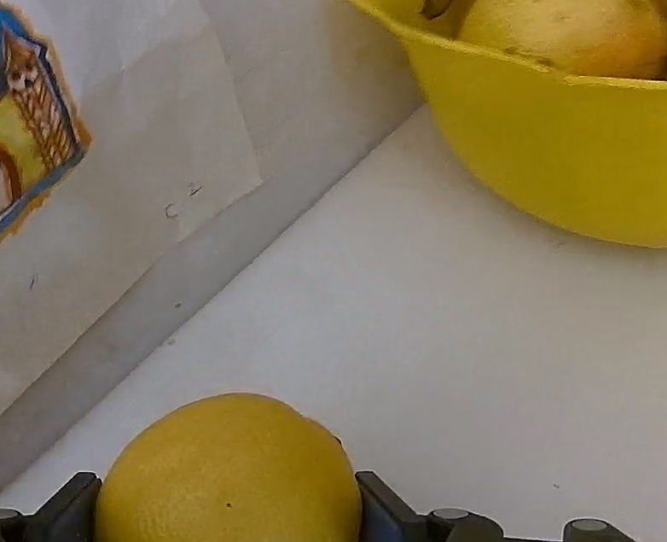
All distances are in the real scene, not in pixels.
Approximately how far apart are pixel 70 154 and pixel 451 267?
0.441ft

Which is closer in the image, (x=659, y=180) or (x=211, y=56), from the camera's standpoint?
(x=659, y=180)

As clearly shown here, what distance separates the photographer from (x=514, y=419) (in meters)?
0.18

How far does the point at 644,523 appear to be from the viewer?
0.501ft

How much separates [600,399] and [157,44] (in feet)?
0.57

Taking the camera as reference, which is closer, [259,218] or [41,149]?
[41,149]

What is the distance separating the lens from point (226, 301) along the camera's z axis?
0.24 meters

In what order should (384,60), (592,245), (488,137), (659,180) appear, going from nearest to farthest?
(659,180) → (488,137) → (592,245) → (384,60)

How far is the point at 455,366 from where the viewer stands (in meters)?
0.20

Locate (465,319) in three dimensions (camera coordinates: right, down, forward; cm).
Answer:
(4.5, 1.6, 21.2)

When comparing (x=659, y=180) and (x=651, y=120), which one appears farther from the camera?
(x=659, y=180)

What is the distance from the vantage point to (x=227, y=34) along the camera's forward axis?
20.7 centimetres

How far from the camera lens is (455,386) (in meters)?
0.20

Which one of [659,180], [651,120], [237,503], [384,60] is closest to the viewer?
[237,503]

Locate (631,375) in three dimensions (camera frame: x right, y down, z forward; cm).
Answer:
(9.5, 3.0, 18.3)

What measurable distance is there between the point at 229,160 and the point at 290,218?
0.04 meters

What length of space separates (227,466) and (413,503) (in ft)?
0.29

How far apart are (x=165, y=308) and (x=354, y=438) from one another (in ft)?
0.29

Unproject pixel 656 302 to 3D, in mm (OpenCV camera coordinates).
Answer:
(111, 8, 198)

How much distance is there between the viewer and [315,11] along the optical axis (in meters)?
0.23

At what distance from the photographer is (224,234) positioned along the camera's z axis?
240 millimetres

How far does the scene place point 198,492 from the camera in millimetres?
101

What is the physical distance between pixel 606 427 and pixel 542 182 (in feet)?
0.26
